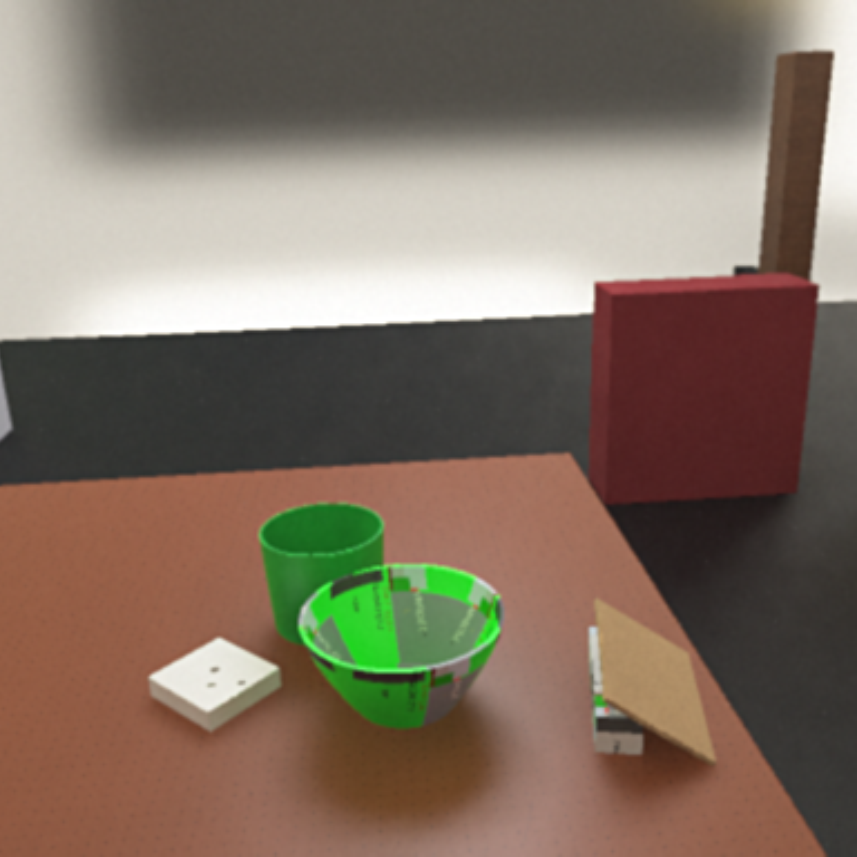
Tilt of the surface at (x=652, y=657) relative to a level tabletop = 33 deg
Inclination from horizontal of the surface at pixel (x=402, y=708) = 61 deg
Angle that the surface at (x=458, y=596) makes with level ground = 68 deg
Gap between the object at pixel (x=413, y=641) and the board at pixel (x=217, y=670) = 44 mm
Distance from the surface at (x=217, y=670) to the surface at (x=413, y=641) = 158 mm
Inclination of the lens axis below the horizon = 19 deg
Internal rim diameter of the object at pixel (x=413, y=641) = 148 mm
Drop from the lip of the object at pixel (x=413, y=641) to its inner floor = 70 mm
